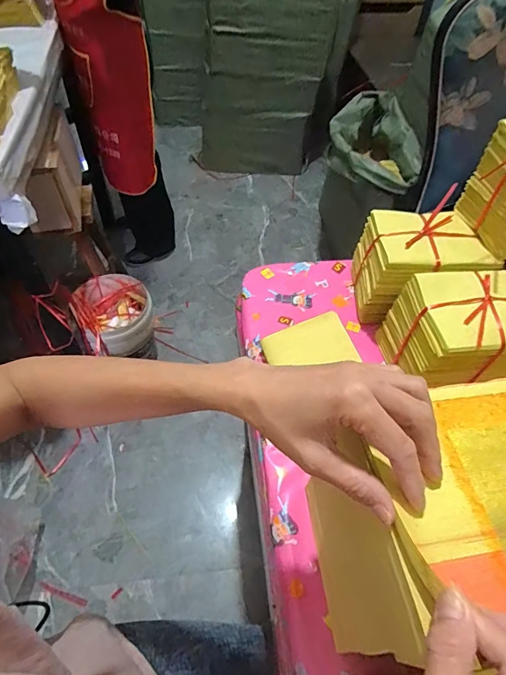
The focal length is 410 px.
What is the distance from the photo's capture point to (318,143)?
2.020m

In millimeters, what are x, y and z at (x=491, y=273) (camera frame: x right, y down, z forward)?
(306, -81, 533)

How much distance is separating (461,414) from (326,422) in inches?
4.73

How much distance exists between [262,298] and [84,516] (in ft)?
2.942

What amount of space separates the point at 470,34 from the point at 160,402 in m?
1.098

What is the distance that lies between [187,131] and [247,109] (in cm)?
39.9

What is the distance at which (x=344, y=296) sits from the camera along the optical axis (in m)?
0.678

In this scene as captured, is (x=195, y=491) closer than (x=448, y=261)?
No

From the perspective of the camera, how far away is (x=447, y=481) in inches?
10.81

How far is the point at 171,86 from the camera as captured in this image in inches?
79.59

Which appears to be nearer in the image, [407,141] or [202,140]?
[407,141]

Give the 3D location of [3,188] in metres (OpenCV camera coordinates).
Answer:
(-0.463, -0.276, 0.762)

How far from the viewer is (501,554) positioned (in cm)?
25.3

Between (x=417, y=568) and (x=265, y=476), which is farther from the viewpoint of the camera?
(x=265, y=476)

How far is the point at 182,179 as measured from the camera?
1999mm

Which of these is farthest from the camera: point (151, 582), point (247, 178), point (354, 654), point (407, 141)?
point (247, 178)

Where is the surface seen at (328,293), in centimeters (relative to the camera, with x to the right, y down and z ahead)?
(12.4, -7.3, 68.2)

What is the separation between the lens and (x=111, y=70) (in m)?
1.184

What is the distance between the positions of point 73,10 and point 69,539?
1.384 metres

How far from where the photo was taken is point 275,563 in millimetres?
453

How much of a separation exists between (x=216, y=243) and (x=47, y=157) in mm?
894

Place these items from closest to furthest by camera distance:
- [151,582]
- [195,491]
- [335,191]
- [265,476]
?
[265,476], [151,582], [195,491], [335,191]

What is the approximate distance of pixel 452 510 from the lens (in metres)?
0.264
